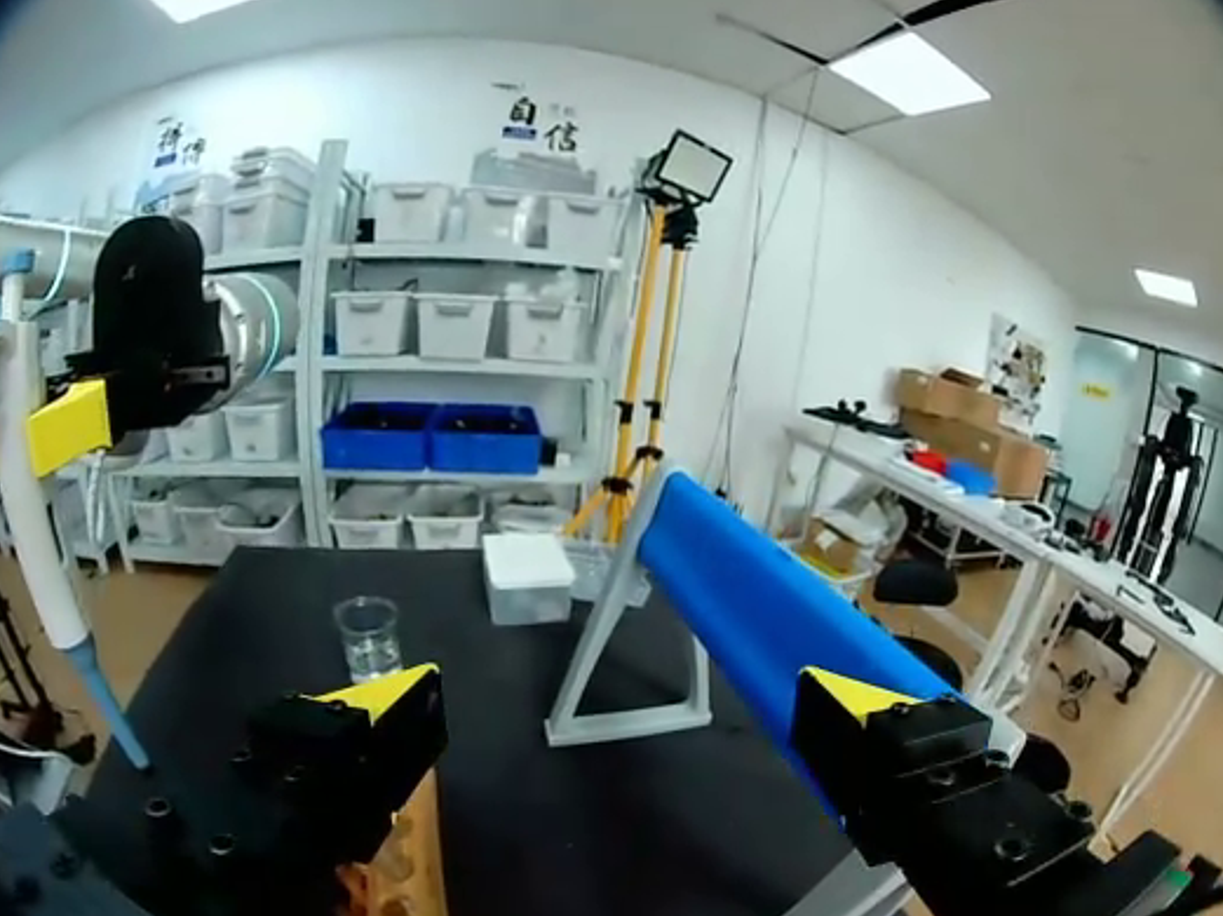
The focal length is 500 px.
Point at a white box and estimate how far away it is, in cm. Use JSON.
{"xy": [526, 567], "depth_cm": 61.0}
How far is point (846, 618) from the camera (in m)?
0.186
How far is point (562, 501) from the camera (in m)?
2.452
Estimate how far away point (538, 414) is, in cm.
236.0
